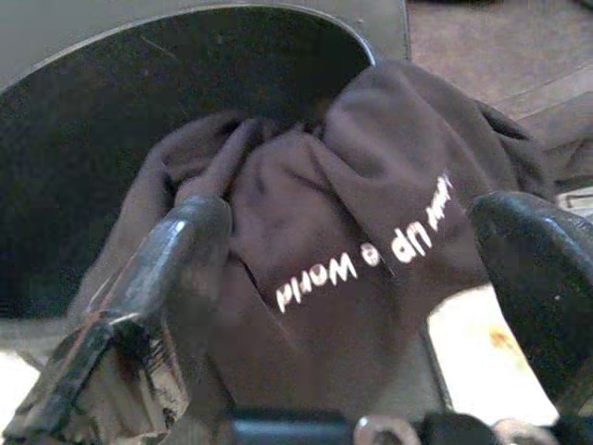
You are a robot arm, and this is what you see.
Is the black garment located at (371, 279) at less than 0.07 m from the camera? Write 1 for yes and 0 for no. 0
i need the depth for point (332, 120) Depth: 167 mm.
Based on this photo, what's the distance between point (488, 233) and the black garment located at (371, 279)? Best guess: 71 mm.
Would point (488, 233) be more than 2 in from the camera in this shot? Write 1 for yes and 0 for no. 1
